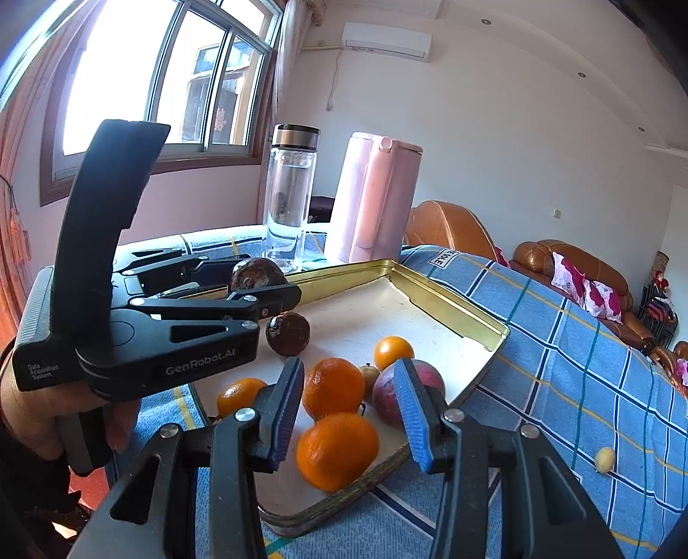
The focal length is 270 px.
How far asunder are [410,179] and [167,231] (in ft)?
4.422

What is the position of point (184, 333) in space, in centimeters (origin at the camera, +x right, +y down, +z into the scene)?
(-6.8, 1.5, 9.5)

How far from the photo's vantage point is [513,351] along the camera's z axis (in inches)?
11.83

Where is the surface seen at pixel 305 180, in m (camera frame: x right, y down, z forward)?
(-0.056, -0.154, 0.325)

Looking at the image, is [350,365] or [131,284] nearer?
[131,284]

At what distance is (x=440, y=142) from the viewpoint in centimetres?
199.8

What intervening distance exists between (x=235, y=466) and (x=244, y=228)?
1.494 feet

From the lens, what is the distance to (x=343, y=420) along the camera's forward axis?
0.124 metres

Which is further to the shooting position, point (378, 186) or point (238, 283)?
point (378, 186)

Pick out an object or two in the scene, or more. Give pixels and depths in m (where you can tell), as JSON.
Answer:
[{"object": "small brownish fruit", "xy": [370, 374]}, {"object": "tray", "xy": [452, 318], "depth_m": 0.306}, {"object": "orange", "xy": [338, 452], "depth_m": 0.111}, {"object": "small pale fruit", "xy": [604, 460]}, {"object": "red-purple fruit", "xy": [430, 372], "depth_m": 0.167}]

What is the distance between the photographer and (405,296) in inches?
13.94

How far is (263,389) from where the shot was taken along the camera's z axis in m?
0.095

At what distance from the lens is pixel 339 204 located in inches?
16.52

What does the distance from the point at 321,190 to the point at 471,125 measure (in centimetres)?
157.4

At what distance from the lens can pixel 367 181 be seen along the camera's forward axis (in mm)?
319

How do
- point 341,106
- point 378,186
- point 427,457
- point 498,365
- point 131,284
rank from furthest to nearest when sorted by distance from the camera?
point 341,106
point 378,186
point 498,365
point 131,284
point 427,457

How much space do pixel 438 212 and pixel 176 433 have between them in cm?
151.1

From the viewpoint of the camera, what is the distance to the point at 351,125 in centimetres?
204.5
